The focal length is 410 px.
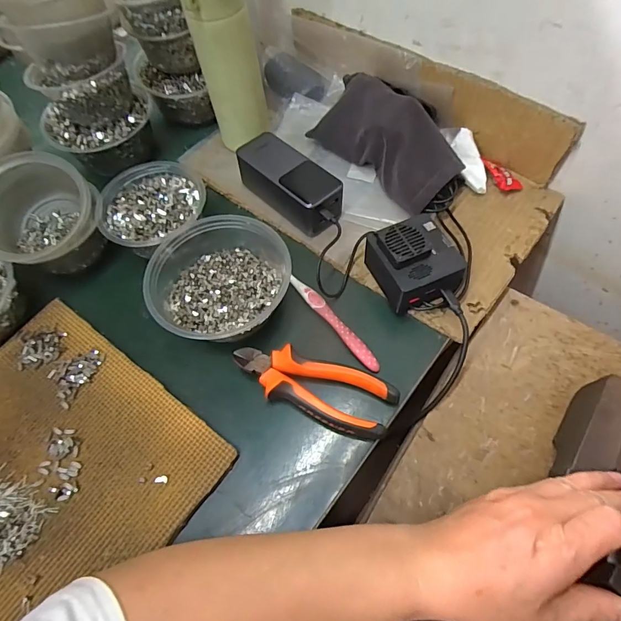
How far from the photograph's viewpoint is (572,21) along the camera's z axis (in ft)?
1.188

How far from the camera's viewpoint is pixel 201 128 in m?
0.556

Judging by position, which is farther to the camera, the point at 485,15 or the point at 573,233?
the point at 573,233

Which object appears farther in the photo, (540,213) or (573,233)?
(573,233)

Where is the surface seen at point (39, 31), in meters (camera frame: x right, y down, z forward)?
(-0.253, -0.260, 0.378)

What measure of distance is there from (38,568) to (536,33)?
63.8cm

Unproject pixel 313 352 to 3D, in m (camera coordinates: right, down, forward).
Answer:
(0.003, 0.041, 0.402)

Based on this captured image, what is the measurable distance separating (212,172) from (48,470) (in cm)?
36.6

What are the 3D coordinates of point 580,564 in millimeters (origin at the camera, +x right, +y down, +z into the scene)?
(152, 143, 228)

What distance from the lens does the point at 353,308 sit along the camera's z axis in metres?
0.443

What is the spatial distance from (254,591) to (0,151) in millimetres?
492

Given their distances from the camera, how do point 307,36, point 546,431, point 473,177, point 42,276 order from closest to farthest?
point 546,431, point 42,276, point 473,177, point 307,36

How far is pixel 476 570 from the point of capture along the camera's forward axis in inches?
9.47

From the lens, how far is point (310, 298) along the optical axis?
16.55 inches

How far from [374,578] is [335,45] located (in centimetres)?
57.1

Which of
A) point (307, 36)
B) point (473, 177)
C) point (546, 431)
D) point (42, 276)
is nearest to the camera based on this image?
point (546, 431)

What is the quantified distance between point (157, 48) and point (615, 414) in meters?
0.595

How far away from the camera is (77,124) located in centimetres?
46.4

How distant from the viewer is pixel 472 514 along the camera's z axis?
26.8cm

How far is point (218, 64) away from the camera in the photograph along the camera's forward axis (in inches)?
16.60

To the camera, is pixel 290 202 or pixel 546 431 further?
pixel 290 202

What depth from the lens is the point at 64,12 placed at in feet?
1.355

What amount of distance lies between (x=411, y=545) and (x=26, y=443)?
34.2 cm
